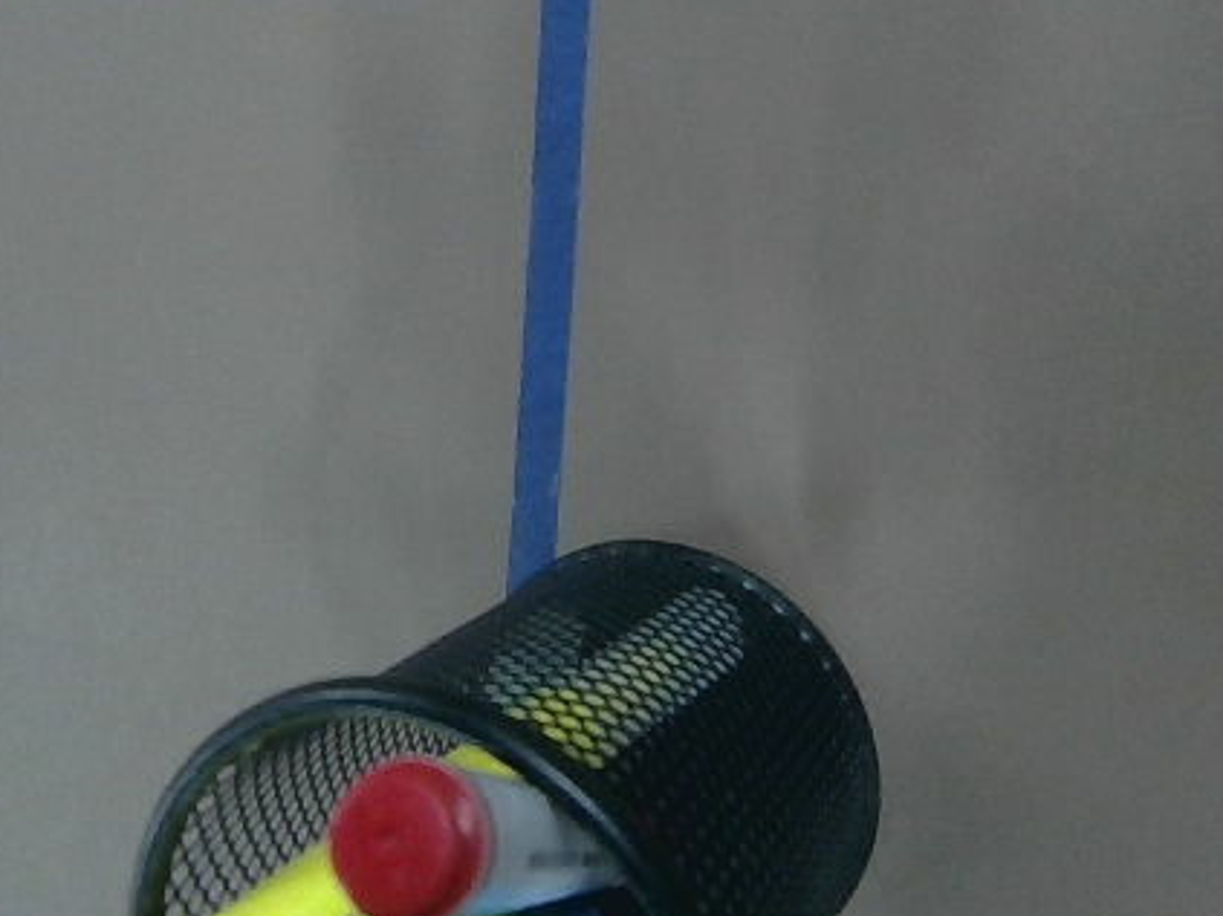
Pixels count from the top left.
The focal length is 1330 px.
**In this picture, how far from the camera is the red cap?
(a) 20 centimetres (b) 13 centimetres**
b

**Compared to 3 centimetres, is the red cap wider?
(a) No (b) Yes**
a

